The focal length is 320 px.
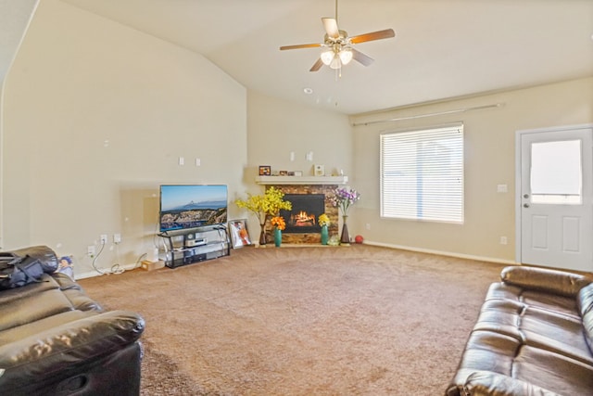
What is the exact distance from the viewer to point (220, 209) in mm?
5305

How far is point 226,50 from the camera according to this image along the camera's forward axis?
497 cm

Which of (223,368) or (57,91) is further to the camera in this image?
(57,91)

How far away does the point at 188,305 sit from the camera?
3209 mm

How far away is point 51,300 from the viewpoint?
79.4 inches

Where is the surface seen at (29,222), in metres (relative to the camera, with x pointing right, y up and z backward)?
(-3.07, -0.28, -3.62)

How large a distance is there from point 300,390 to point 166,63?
485 cm

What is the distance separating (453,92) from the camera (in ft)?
16.3

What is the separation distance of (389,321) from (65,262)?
12.1 feet

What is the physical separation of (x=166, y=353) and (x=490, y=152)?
516 cm

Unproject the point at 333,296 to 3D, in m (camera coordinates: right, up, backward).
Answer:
(0.40, -1.08, -3.47)

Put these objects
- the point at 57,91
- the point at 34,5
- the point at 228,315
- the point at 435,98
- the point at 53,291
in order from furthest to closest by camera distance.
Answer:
1. the point at 435,98
2. the point at 57,91
3. the point at 228,315
4. the point at 53,291
5. the point at 34,5

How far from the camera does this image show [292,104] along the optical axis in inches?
249

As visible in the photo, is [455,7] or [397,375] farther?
[455,7]

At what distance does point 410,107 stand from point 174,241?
4.70m

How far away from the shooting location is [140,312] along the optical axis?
303 cm

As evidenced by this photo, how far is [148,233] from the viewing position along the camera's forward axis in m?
4.75

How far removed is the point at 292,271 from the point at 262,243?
178cm

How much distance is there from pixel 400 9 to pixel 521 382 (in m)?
3.55

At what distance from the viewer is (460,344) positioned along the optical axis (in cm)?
240

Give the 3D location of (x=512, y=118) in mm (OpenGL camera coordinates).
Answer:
(3254, 1198, -4738)

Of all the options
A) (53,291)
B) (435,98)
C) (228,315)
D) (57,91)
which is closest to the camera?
(53,291)

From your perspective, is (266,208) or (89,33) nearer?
(89,33)
